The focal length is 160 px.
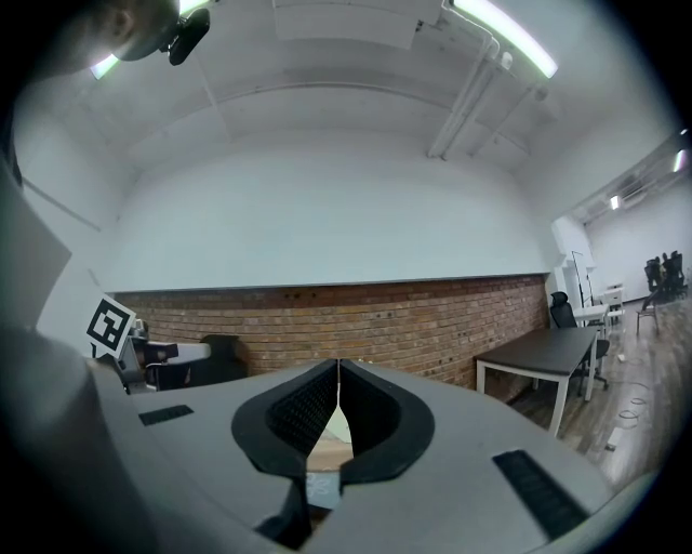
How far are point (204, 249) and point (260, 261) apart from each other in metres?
0.480

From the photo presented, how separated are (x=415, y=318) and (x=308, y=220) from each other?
1056mm

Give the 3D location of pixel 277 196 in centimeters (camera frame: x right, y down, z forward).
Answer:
(-50.7, -62.9, 112.6)

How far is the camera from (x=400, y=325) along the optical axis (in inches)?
44.33

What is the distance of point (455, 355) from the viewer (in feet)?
3.597

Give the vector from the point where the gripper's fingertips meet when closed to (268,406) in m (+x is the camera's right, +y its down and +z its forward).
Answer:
(-0.021, -0.005, -0.057)

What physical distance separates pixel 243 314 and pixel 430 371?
1.438m

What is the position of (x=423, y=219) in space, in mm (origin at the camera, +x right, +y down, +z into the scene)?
(634, -476, 1193)

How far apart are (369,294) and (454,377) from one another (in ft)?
3.219

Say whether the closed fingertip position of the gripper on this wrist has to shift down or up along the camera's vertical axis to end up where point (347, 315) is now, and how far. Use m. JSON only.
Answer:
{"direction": "down", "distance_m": 0.200}

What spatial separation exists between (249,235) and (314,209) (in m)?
0.496

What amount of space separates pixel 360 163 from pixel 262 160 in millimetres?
884

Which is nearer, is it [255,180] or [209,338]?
[209,338]

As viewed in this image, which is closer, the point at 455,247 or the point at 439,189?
the point at 455,247

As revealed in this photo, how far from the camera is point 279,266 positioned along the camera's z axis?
100.6cm

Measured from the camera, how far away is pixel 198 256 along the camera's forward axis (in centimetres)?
96.5

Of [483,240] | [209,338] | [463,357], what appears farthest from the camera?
[483,240]

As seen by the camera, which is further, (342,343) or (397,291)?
(397,291)

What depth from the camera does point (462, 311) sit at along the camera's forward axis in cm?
119.0

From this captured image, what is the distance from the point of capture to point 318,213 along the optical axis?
3.673ft

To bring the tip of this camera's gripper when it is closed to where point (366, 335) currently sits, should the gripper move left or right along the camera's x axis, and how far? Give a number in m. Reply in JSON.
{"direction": "right", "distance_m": 0.159}

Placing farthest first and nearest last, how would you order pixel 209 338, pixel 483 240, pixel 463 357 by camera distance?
pixel 483 240 > pixel 463 357 > pixel 209 338

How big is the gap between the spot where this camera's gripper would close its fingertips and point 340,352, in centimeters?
104.3

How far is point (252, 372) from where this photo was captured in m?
0.961

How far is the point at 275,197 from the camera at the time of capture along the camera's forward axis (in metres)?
1.121

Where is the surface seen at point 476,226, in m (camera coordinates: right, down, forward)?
(1.231, -0.485, 1.247)

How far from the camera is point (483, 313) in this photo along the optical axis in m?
1.203
